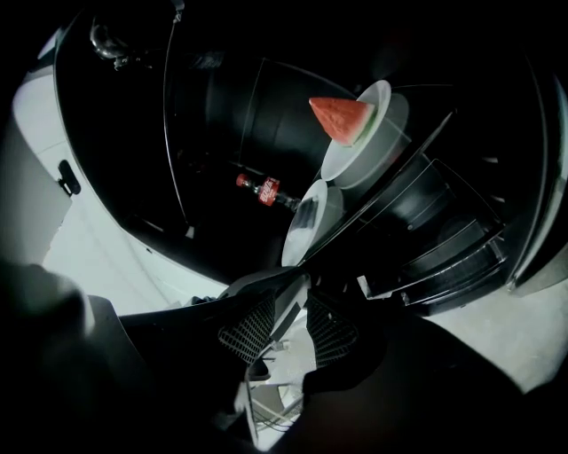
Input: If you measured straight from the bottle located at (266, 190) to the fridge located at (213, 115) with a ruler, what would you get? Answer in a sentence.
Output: The direct distance between the bottle located at (266, 190) and the fridge located at (213, 115) works out to 23.9 centimetres.
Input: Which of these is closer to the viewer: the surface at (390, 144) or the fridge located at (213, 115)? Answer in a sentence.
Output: When the surface at (390, 144) and the fridge located at (213, 115) are compared by distance to the camera, the closer is the surface at (390, 144).
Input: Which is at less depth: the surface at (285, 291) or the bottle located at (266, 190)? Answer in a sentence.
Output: Looking at the surface at (285, 291) and the bottle located at (266, 190), the camera sits closer to the surface at (285, 291).
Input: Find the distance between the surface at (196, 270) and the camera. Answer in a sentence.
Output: The surface at (196, 270) appears at a camera distance of 19.3 centimetres.
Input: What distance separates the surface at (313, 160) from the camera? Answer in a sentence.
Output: The range from the camera to the surface at (313, 160) is 28.8 centimetres.
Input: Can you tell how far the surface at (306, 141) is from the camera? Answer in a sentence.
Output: The camera sees the surface at (306, 141) at a depth of 26.7 centimetres.
